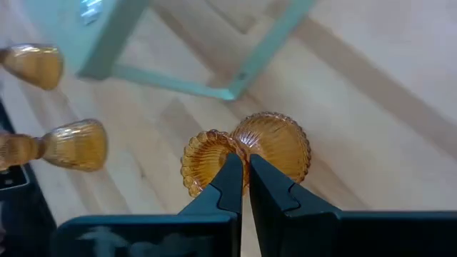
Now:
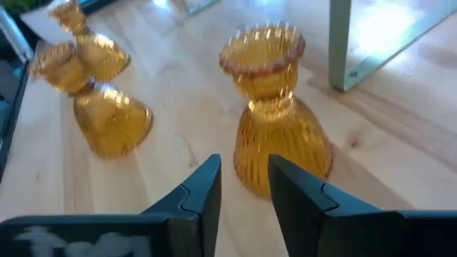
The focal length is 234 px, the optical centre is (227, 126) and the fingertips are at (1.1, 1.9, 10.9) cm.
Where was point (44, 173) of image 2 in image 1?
[61, 182]
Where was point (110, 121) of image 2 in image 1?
[80, 146]
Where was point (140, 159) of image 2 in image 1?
[111, 171]
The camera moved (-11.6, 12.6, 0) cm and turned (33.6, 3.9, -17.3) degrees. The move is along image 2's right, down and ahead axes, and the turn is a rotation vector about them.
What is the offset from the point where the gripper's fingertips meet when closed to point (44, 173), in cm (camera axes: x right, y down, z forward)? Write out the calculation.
Match in image 1: (61, 182)
Lens distortion: small
With the camera's turn undone = (61, 182) rotated by (-33.6, -3.9, 17.3) degrees = (-63, 293)
Disparity in y = 293 - 173 = 120 px
Pixels from centre = 293 - 126 = 167 px
Depth = (focal length * move down - pixels from centre * move ahead) / disparity = (234 * 12.6 - 167 * 0) / 120 = (2948.4 - 0) / 120 = 2948.4 / 120 = 24.6 cm
Right of the camera ~ -19.5 cm
Down from the camera ~ 4.9 cm
From the fingertips = (right, down, depth) - fingertips = (-19.5, 4.9, 24.6) - (1.1, 1.9, 10.9) = (-20.6, 3.0, 13.7) cm
Would the fingertips close on that exact spot? no
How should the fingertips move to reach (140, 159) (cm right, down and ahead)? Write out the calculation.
Match in image 1: (111, 171)
Lens distortion: small
With the camera's turn undone = (111, 171) rotated by (-33.6, -3.9, 17.3) degrees = (14, 297)
Disparity in y = 297 - 159 = 138 px
Pixels from centre = 297 - 126 = 171 px
Depth = (focal length * move down - pixels from centre * move ahead) / disparity = (234 * 12.6 - 171 * 0) / 138 = (2948.4 - 0) / 138 = 2948.4 / 138 = 21.4 cm
Right of the camera = (x - centre x) * depth / focal length = (140 - 227) * 21.4 / 234 = -8.0 cm
Down from the camera = (y - centre y) * depth / focal length = (159 - 126) * 21.4 / 234 = 3.0 cm
From the fingertips = (right, down, depth) - fingertips = (-8.0, 3.0, 21.4) - (1.1, 1.9, 10.9) = (-9.1, 1.1, 10.5) cm
Would the fingertips close on that exact spot? no
